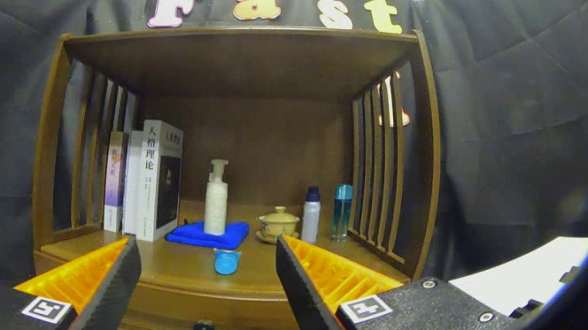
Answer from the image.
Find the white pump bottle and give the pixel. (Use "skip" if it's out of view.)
(x=216, y=198)
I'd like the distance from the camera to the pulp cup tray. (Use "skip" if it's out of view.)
skip
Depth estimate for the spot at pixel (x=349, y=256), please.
49.8 cm.
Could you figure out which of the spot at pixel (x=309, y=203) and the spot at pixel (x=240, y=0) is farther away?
The spot at pixel (x=240, y=0).
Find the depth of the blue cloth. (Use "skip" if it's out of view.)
50.8 cm.
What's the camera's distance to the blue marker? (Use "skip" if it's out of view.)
skip
